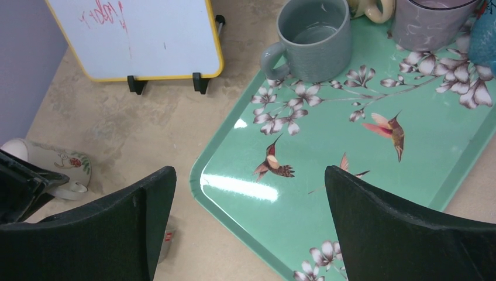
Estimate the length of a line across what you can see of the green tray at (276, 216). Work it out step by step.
True span: about 39.5 cm
Opposite edges: (227, 228), (466, 59)
Span in the image = sqrt((466 - 227)^2 + (228 - 59)^2) = 293 px
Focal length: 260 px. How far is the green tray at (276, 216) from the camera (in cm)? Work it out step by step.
Distance from the camera = focal length * true span / span in the image = 260 * 39.5 / 293 = 35.1 cm
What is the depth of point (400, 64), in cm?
35.4
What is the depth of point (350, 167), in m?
0.342
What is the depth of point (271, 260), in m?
0.340
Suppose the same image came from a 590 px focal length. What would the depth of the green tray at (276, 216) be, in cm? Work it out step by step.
Distance from the camera = focal length * true span / span in the image = 590 * 39.5 / 293 = 79.5 cm
